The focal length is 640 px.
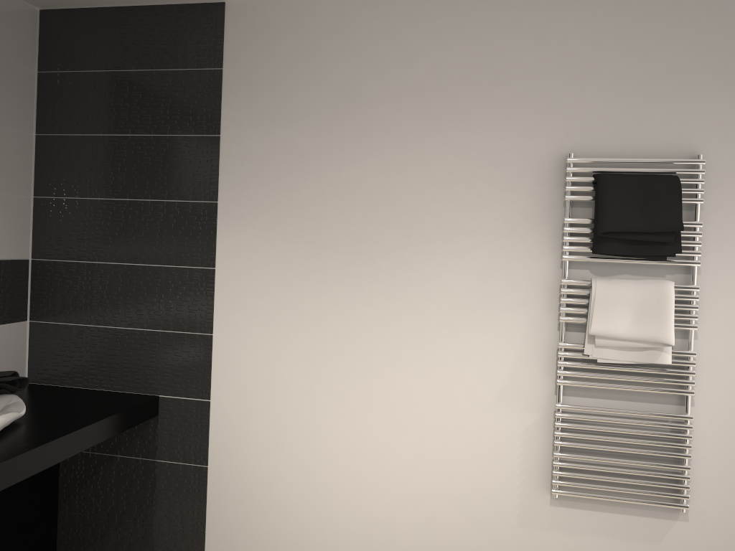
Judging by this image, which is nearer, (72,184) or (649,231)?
(649,231)

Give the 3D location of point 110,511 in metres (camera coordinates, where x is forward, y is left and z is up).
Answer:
(2.79, 1.12, -1.12)

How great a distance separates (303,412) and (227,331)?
47 centimetres

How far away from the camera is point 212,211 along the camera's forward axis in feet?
8.79

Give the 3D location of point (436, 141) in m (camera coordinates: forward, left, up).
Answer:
(2.49, -0.27, 0.44)

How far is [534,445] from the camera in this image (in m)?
2.42

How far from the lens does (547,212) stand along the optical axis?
7.90 ft

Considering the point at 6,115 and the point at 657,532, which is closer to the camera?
the point at 657,532

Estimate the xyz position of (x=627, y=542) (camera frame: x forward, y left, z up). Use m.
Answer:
(2.35, -0.96, -1.06)

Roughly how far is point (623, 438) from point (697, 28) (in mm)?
1508

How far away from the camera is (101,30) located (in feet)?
9.13

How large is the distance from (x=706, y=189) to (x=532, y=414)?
3.41 feet

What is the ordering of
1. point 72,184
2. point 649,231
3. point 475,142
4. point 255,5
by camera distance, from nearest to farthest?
point 649,231, point 475,142, point 255,5, point 72,184

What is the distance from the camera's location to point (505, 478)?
2444mm

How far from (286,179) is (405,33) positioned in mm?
752

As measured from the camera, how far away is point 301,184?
8.54 ft

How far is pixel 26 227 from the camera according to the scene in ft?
9.30

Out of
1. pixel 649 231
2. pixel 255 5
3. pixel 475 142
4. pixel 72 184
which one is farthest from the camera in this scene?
pixel 72 184

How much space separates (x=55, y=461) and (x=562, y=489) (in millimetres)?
1802

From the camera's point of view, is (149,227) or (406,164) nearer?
(406,164)

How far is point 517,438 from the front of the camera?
7.98ft

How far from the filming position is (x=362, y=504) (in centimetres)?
256

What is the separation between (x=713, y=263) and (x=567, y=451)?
869 mm
